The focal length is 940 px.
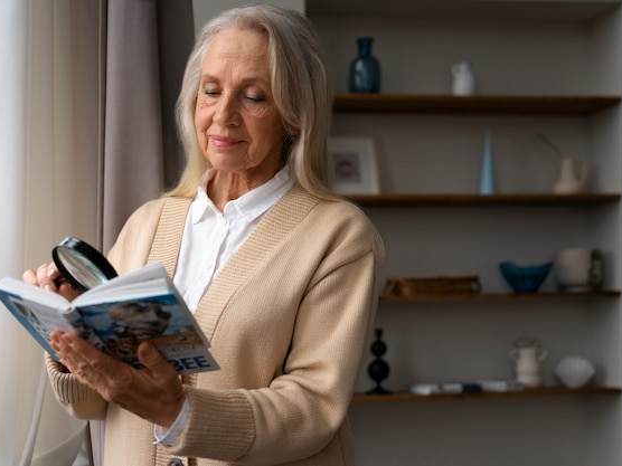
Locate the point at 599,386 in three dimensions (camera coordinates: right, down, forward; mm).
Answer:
(1259, 670, 4114)

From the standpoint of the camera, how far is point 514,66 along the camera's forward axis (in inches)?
168

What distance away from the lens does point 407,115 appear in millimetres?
4168

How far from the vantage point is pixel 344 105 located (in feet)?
12.9

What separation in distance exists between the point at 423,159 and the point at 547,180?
588 millimetres

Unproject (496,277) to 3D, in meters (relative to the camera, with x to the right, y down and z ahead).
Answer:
(0.83, 0.20, 4.22)

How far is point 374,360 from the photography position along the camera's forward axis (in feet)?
13.0

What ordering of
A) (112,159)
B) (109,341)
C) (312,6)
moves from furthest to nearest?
(312,6) > (112,159) > (109,341)

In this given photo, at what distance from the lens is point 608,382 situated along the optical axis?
4.07 meters

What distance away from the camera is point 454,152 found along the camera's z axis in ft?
13.8

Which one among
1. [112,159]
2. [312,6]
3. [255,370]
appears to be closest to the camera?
[255,370]

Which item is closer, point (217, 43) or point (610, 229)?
point (217, 43)

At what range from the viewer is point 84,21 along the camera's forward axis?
7.40ft

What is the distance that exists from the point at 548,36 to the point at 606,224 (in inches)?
35.7

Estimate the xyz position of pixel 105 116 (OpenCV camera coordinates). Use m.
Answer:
(-0.47, -0.27, 2.14)

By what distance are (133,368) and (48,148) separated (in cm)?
88

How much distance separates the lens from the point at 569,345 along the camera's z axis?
425 centimetres

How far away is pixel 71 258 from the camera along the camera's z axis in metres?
1.41

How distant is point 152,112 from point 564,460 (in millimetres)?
2871

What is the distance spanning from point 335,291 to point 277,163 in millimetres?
295

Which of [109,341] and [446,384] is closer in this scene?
[109,341]

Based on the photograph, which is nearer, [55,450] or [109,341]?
[109,341]

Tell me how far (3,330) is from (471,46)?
2.91 m
